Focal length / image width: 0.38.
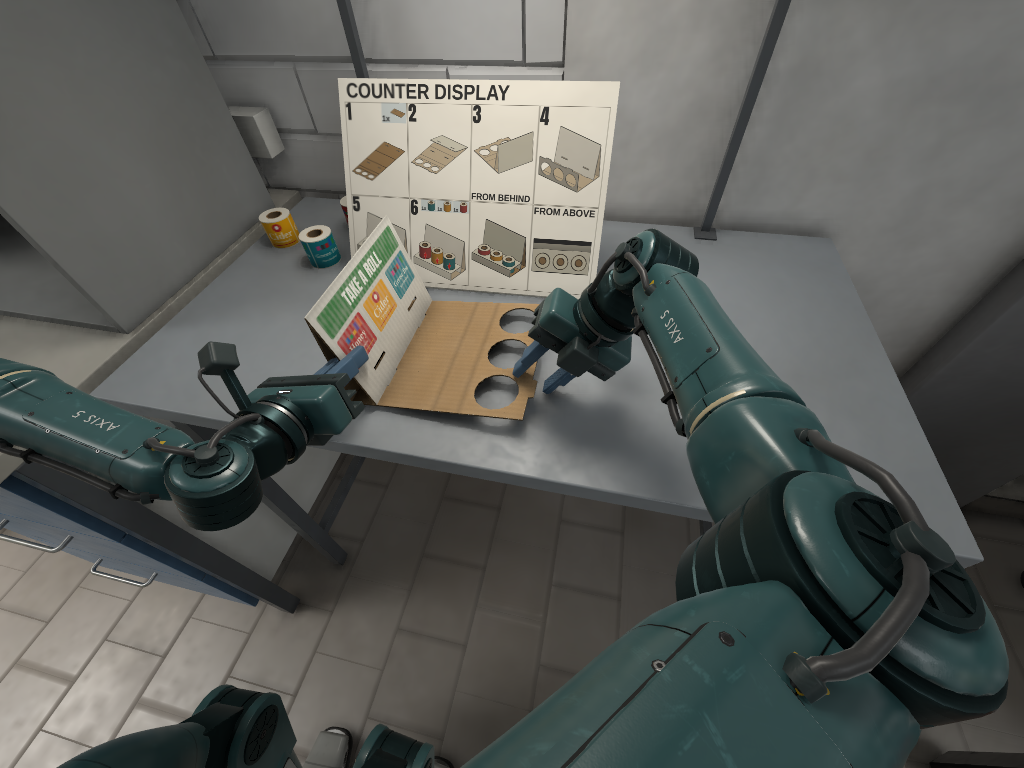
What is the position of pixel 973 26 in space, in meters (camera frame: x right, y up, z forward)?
(0.619, 0.480, 0.565)

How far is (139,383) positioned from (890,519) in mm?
818

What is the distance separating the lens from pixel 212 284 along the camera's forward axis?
0.758 metres

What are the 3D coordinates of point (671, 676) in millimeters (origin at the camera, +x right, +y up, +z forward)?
(41, -75, 107)

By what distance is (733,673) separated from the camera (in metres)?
0.111

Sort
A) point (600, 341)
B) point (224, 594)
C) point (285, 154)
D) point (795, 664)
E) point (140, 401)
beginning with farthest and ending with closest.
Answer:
point (224, 594), point (285, 154), point (140, 401), point (600, 341), point (795, 664)

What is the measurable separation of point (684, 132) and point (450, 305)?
506mm

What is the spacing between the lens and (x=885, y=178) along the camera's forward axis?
717 mm

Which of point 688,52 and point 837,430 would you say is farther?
point 688,52

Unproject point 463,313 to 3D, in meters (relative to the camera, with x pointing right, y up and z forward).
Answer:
(-0.076, 0.111, 0.662)

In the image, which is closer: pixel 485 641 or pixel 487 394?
pixel 487 394

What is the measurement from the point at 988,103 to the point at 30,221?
133.9cm

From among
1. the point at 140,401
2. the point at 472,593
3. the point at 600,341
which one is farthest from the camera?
the point at 472,593

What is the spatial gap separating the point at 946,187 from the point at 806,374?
18.66 inches

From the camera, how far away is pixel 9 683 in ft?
3.684

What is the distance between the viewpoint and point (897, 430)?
1.690 feet

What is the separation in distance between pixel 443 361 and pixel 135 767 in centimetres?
57.3

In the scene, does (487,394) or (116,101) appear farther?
(116,101)

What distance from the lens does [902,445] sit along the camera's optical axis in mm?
502

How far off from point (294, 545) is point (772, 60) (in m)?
1.631

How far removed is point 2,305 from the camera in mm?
715

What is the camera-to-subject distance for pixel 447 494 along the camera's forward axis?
1428 millimetres

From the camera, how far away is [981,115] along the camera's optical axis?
0.630m
